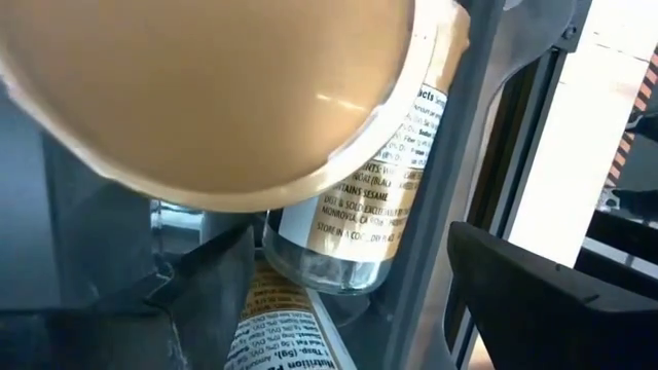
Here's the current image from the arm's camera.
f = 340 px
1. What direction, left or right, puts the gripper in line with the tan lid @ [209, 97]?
The tan lid @ [209, 97]? left.
